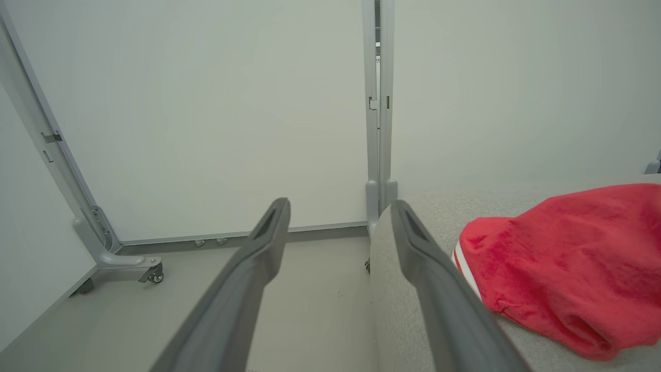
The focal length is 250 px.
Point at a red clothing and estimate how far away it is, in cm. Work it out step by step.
Pixel: (563, 260)
Edge pixels: (560, 196), (560, 341)
Size in the image = 341 - 196 = 145 px
True size ≈ 13.8 cm
Distance from the camera = focal length × true size / size in the image = 250 × 13.8 / 145 = 23.8 cm
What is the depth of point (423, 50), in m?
0.687
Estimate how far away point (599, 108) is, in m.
0.747
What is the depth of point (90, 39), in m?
0.654
